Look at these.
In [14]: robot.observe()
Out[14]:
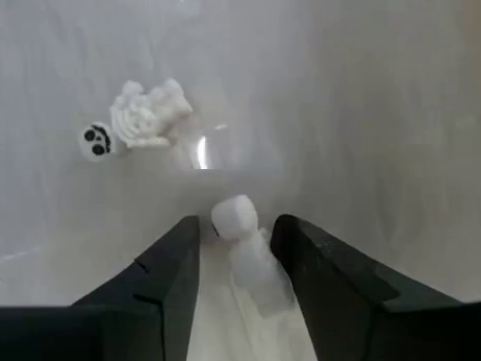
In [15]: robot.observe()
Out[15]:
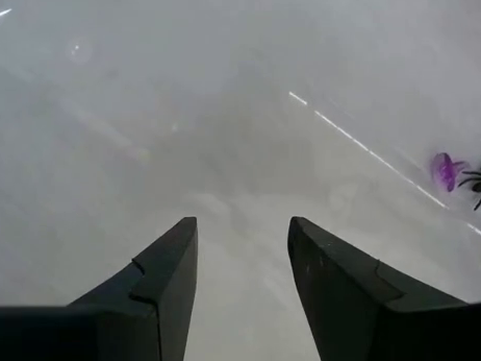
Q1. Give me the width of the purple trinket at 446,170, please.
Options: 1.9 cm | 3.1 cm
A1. 1.9 cm

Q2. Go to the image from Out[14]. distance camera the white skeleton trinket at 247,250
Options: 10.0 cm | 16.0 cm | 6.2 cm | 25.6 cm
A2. 10.0 cm

